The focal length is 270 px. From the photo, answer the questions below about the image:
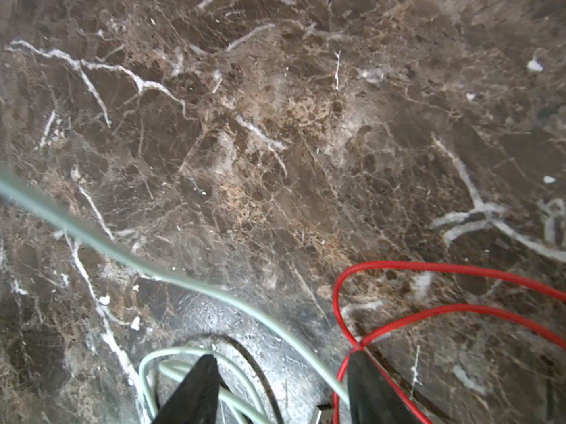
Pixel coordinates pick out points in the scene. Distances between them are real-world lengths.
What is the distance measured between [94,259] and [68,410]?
0.118 metres

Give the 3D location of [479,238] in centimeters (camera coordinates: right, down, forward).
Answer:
(10.2, 1.3, 14.0)

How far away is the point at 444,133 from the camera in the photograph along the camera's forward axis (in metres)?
0.152

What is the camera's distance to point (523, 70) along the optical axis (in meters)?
0.142

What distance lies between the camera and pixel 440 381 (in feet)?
0.453

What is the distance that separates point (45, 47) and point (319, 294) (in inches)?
15.36

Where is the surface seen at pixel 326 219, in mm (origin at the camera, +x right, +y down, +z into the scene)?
(27, 4, 169)

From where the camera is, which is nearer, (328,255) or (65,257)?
(328,255)

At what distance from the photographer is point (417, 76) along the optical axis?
0.527 ft

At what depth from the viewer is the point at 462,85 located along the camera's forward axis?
5.95 inches

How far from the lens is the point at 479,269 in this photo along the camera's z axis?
5.43 inches

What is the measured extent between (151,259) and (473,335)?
0.215 metres

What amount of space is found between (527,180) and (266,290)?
15.3cm

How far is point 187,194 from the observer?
8.24 inches

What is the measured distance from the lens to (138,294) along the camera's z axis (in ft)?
0.703

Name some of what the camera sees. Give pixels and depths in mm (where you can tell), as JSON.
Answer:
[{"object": "red cable", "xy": [420, 265]}, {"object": "green cable", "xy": [22, 195]}, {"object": "metal plug", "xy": [317, 423], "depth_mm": 151}]

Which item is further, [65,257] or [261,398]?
[65,257]

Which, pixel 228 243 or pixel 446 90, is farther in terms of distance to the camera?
pixel 228 243
